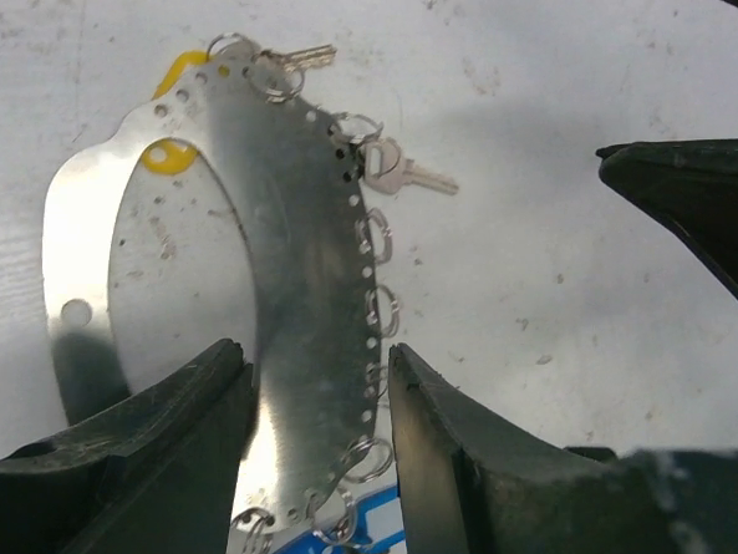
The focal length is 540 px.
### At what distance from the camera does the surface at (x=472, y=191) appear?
~10.4 in

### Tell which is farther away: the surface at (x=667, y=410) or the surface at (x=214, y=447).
The surface at (x=667, y=410)

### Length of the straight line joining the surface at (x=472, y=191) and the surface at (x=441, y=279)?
~1.9 in

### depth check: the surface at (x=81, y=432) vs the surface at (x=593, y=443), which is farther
The surface at (x=593, y=443)

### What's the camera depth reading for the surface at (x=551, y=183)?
~11.6 in

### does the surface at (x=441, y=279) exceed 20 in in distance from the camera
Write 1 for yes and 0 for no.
0

